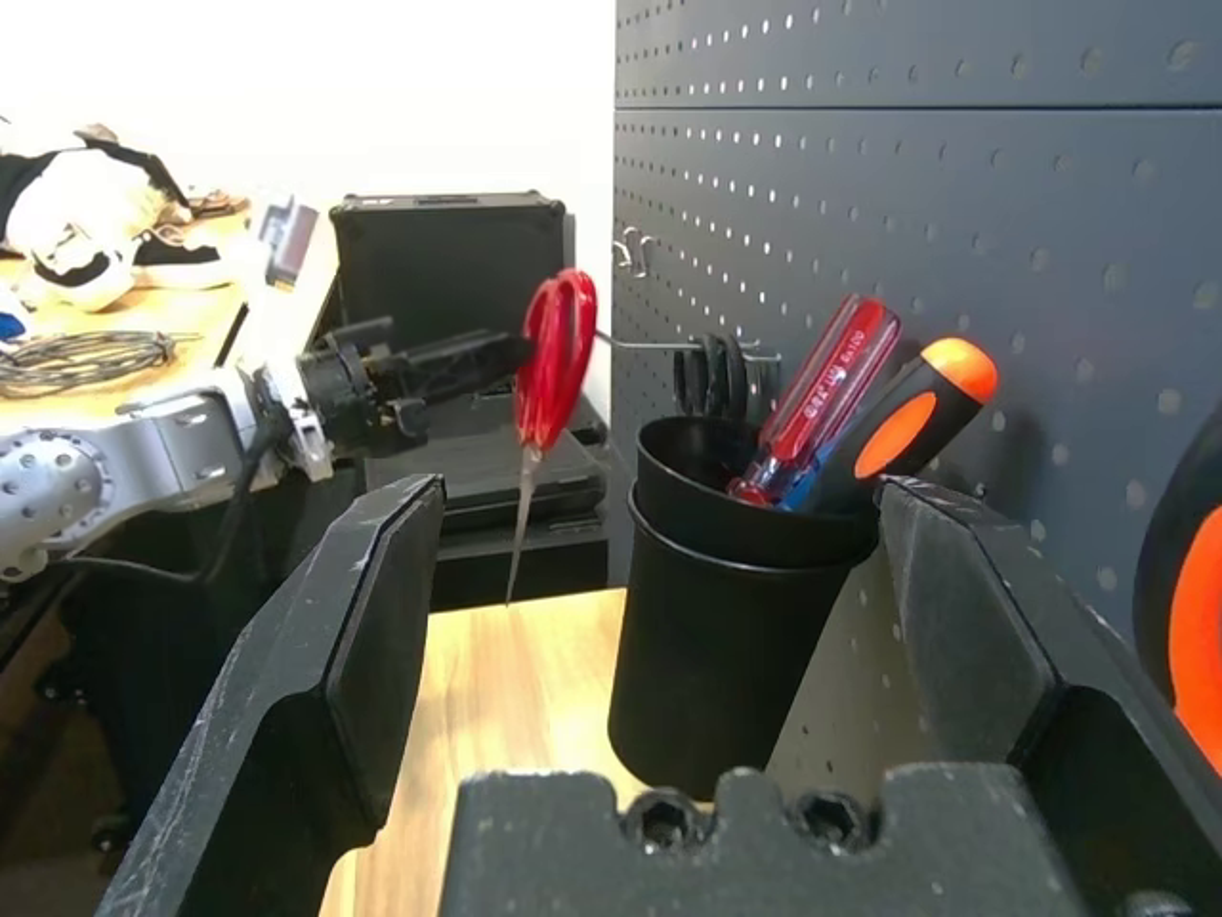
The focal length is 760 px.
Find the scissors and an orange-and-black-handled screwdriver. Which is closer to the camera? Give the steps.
Scissors: pixel (562, 316), depth ≈ 35.4 cm
Orange-and-black-handled screwdriver: pixel (923, 409), depth ≈ 20.7 cm
Compare the depths: 20.7 < 35.4
Answer: orange-and-black-handled screwdriver
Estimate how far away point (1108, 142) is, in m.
0.19
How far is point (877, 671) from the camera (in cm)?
30.9
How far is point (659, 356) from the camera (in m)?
0.56
